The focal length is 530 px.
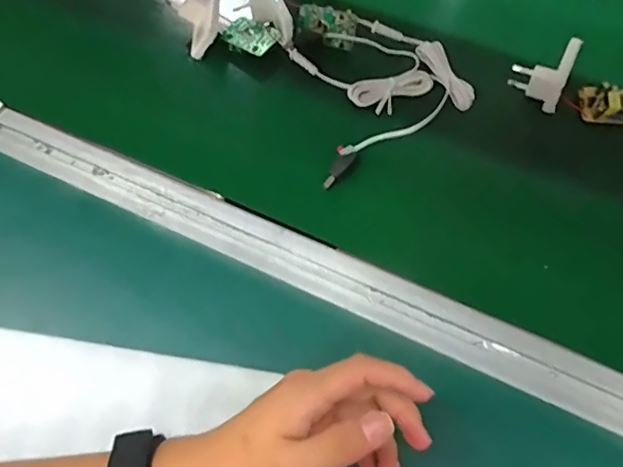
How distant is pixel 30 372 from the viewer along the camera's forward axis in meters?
0.379

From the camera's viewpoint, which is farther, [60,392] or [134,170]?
[134,170]

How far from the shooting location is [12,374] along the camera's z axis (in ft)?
1.237

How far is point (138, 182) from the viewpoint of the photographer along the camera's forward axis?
44.3 cm

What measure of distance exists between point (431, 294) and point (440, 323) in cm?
2.2

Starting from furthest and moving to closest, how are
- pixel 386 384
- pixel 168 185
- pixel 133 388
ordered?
pixel 168 185 → pixel 133 388 → pixel 386 384

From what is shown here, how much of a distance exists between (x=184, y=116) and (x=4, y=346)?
1.140ft

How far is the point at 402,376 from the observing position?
300 mm

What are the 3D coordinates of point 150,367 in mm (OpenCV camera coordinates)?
(-114, 95, 379)

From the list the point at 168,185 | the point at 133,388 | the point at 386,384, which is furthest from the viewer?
the point at 168,185

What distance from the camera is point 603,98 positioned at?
0.464 metres

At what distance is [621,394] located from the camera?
371 millimetres

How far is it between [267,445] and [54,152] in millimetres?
331

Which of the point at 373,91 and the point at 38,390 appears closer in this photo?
the point at 38,390

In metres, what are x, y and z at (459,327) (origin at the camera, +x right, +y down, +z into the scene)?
(0.108, 0.069, 0.391)

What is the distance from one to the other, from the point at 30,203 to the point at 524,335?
41.3cm

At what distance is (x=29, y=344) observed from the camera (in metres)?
0.385

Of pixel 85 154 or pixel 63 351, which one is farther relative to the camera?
pixel 85 154

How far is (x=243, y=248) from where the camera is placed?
1.374 ft

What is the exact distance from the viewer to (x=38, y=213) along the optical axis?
455 millimetres

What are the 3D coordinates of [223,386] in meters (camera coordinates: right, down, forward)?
(-0.060, 0.105, 0.367)

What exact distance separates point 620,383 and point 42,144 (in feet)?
1.638

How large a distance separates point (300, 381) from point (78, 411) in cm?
17.1
